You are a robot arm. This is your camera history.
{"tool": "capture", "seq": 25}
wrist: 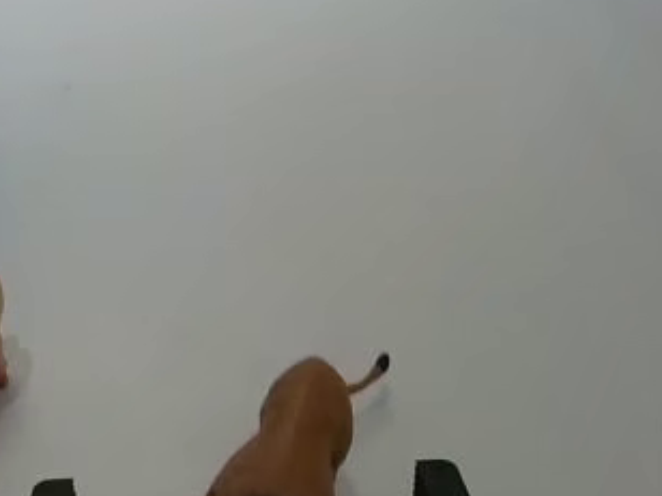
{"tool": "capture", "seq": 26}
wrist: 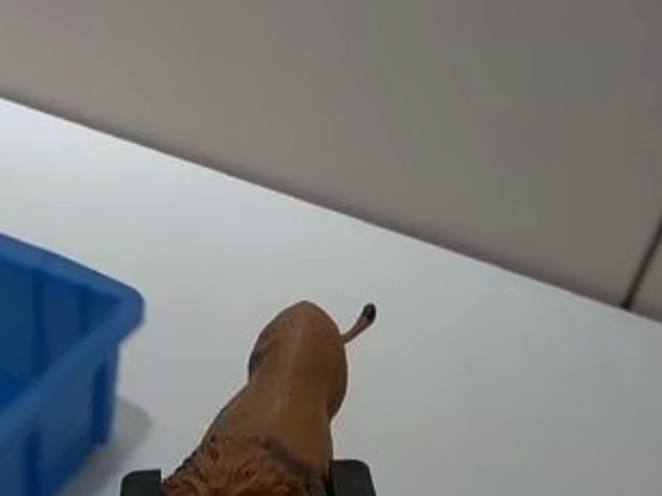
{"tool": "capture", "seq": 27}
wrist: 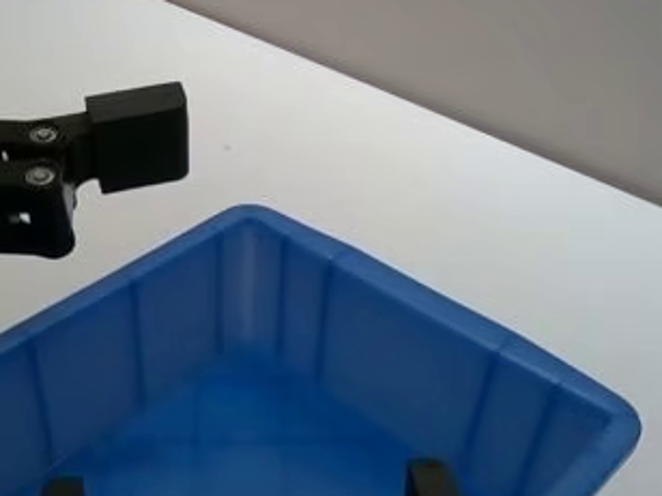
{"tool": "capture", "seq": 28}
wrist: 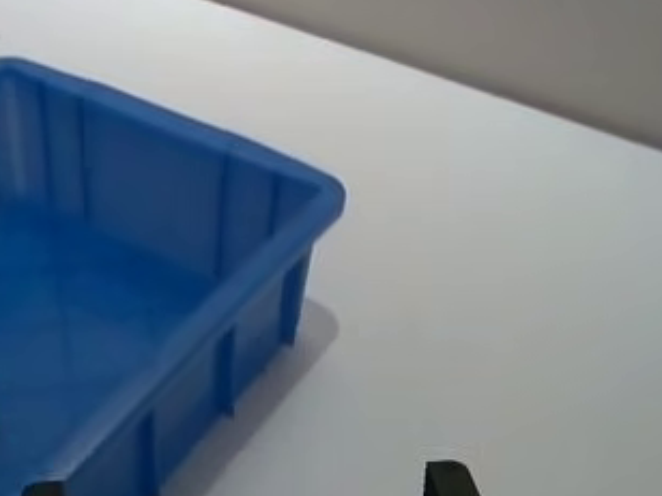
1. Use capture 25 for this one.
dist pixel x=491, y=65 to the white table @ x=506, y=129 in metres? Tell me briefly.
roughly 0.050 m
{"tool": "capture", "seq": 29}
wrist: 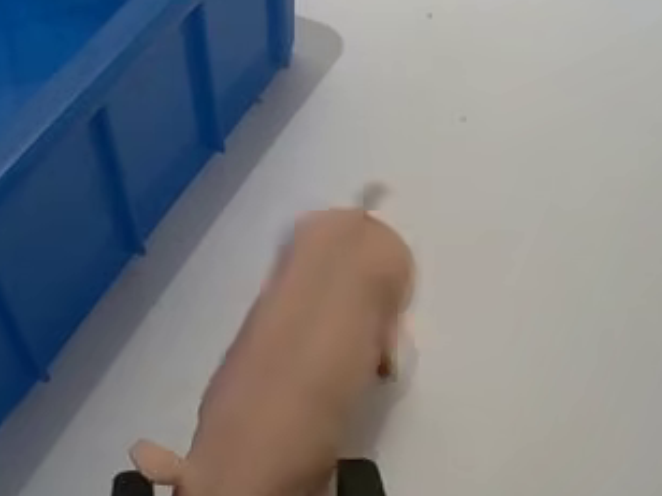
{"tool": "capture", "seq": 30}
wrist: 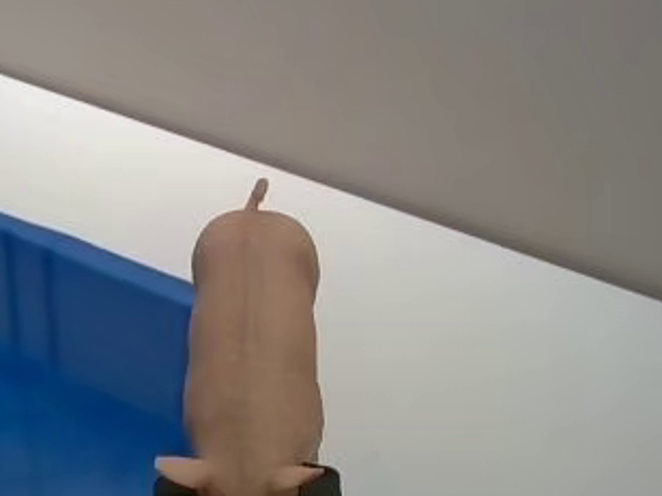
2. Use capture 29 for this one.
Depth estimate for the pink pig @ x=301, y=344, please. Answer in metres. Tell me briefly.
Roughly 0.170 m from the viewpoint.
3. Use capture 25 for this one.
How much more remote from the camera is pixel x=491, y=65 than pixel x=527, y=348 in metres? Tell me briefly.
Around 0.122 m deeper.
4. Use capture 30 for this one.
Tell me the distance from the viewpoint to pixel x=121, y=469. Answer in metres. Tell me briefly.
Somewhere near 0.351 m.
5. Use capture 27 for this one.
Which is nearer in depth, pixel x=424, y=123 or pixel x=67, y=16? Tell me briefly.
Pixel x=424, y=123 is nearer the lens.
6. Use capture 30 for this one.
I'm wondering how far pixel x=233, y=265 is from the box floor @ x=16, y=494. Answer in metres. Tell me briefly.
Around 0.204 m.
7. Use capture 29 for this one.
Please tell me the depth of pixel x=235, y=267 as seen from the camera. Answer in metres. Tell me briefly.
I'd estimate 0.242 m.
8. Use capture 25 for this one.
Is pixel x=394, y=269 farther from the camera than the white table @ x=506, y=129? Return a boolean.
False
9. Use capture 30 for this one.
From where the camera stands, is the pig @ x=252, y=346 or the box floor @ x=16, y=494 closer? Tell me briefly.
The pig is the nearer one.
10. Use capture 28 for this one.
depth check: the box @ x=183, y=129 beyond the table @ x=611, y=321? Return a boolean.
False
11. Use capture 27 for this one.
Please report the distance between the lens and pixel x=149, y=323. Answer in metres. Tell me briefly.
About 0.335 m.
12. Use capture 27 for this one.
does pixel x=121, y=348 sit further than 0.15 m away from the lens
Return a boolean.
True
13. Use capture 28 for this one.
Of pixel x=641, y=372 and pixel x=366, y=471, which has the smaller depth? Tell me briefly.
Pixel x=366, y=471 is closer.
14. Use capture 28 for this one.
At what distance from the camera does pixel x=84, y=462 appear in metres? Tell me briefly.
Close to 0.213 m.
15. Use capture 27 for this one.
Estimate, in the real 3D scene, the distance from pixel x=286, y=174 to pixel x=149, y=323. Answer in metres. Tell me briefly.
About 0.213 m, straight-line.
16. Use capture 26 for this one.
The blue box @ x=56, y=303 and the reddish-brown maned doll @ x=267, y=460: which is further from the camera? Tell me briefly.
The blue box is farther.
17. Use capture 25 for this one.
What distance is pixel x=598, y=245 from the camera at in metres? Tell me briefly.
Maybe 0.324 m.
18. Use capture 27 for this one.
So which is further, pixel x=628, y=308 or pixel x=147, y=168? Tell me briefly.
Pixel x=628, y=308 is more distant.
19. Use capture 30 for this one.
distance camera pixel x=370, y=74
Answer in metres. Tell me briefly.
It's about 0.568 m away.
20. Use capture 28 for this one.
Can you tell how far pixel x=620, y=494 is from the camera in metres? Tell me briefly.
Maybe 0.323 m.
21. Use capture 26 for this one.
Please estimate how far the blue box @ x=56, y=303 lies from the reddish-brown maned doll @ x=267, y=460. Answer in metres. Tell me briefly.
0.227 m or so.
